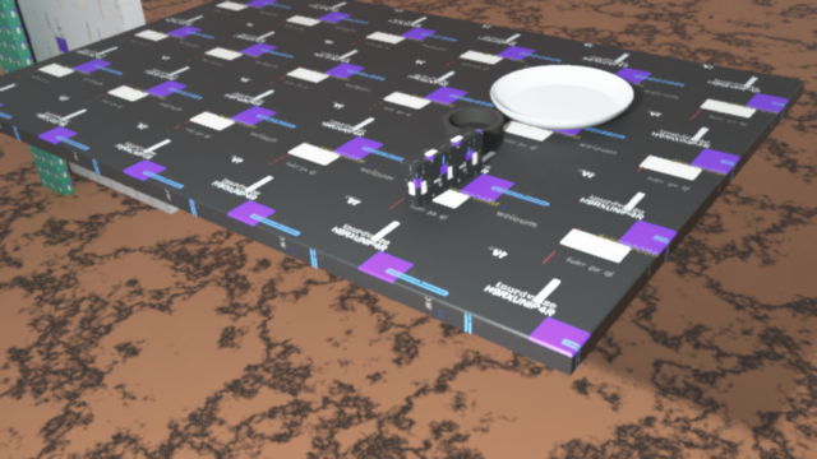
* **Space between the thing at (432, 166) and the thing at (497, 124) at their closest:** 6.2 cm
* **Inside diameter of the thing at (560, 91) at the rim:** 22.3 cm
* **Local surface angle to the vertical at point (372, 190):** 90 degrees
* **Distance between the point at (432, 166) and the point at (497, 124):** 20.6 cm
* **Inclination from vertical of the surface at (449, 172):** 0 degrees
